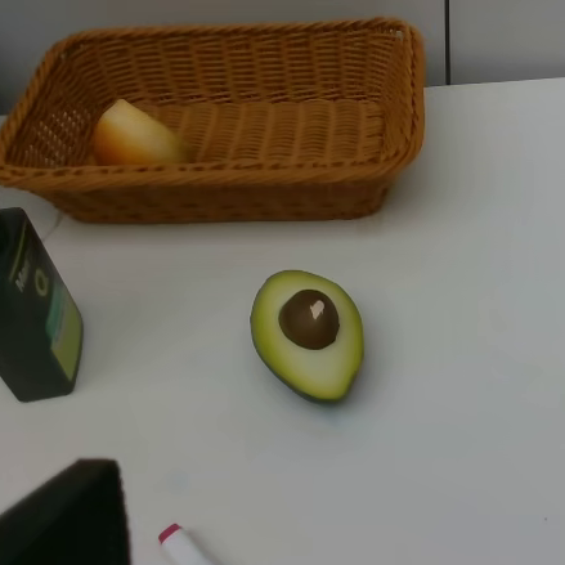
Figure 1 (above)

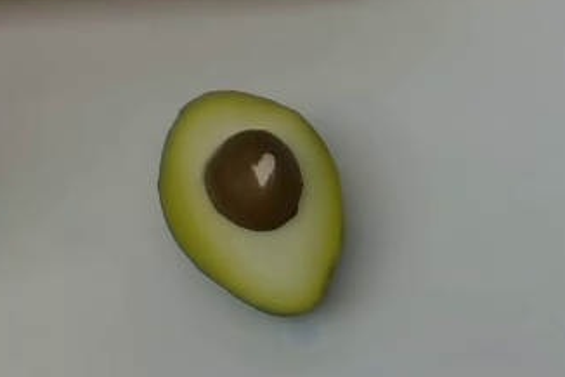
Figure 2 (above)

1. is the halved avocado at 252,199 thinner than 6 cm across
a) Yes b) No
b
